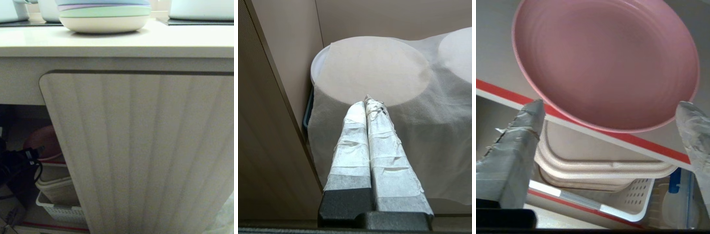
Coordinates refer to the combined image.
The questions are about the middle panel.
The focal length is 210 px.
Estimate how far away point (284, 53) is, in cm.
30.0
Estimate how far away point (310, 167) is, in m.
0.433
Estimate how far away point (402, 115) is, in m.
0.351
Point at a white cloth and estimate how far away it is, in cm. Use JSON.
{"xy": [464, 137], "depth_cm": 37.1}
